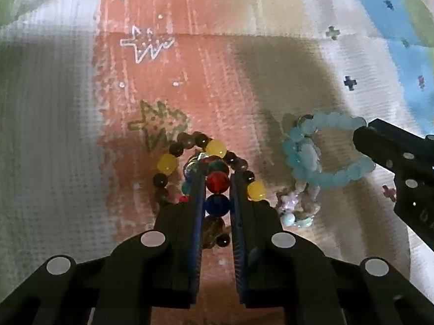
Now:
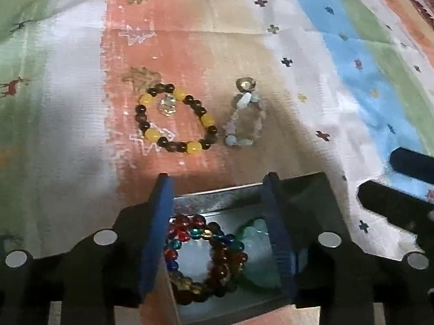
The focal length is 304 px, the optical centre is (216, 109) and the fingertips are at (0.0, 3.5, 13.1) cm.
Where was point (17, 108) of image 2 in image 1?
out of view
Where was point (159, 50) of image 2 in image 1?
[182, 71]
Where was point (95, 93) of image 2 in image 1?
[88, 152]
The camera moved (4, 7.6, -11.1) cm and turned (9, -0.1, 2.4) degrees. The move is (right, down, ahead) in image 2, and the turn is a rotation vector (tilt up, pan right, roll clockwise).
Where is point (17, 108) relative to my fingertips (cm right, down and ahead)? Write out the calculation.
Match in image 1: out of view, so can't triangulate
Estimated depth: about 24.9 cm
Right of the camera: about -19.3 cm
Down from the camera: about -0.1 cm
From the fingertips = (right, down, depth) - fingertips = (-19.3, -0.1, 24.9) - (0.0, 3.5, 13.1) = (-19.3, -3.6, 11.8) cm
Would the fingertips close on that exact spot? no
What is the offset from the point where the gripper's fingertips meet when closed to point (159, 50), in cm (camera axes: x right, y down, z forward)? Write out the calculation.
Match in image 1: (182, 71)
Lens distortion: small
Without the rotation = (182, 71) rotated by (-9, 0.1, -2.4) degrees = (182, 120)
Disparity in y = 120 - 50 = 70 px
Pixels from centre = 120 - 109 = 11 px
Depth = (focal length * move down - pixels from centre * move ahead) / disparity = (304 * 7.6 - 11 * (-11.1)) / 70 = (2310.4 - (-122.1)) / 70 = 2432.5 / 70 = 34.8 cm
Right of the camera: about -6.7 cm
Down from the camera: about -6.9 cm
From the fingertips = (right, down, depth) - fingertips = (-6.7, -6.9, 34.8) - (0.0, 3.5, 13.1) = (-6.7, -10.4, 21.7) cm
Would the fingertips close on that exact spot? no
